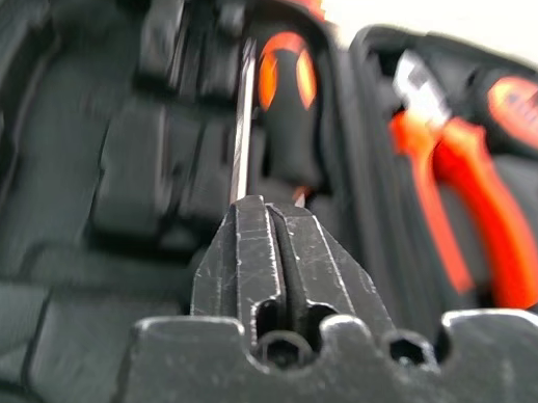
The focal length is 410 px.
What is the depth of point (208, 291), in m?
0.065
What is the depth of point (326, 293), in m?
0.063
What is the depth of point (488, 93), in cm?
20.6
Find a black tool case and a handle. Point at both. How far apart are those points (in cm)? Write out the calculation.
Black tool case: at (102, 306), depth ≈ 10.3 cm
Handle: at (462, 160), depth ≈ 16.9 cm
Offset in the image plane ≈ 13.4 cm
Depth offset = 16.9 - 10.3 = 6.6 cm
Total distance = √(offset in the image plane² + depth offset²) = √(13.4² + 6.6²) = 14.9 cm
